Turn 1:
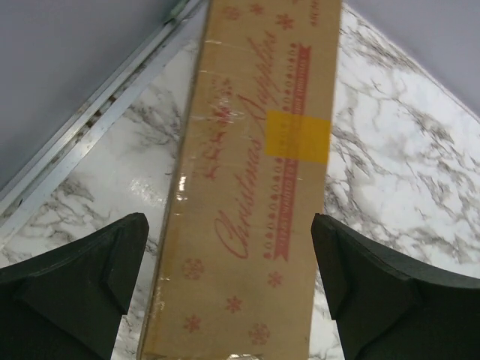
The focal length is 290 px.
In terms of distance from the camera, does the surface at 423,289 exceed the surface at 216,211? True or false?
False.

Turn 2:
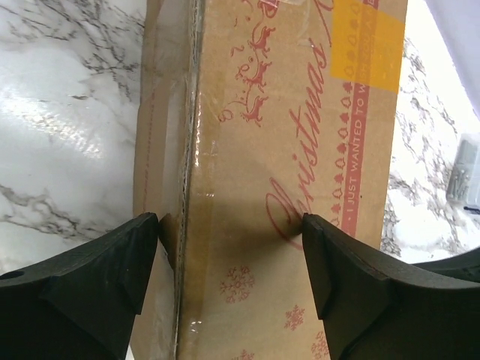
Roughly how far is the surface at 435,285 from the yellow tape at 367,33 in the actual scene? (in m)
0.15m.

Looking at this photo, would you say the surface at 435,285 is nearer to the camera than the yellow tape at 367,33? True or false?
True.

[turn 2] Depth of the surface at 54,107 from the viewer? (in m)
0.20m.

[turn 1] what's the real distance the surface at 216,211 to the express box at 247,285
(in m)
0.07m.

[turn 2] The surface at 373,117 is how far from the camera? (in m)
0.17m.

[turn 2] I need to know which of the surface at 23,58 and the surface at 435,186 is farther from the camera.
The surface at 435,186.

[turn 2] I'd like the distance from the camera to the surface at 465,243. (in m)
0.57m.

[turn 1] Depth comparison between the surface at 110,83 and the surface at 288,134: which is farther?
The surface at 110,83.

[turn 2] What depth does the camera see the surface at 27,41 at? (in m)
0.19m.

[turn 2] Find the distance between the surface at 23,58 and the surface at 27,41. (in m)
0.01m.

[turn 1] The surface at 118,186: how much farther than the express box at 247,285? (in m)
0.10m.

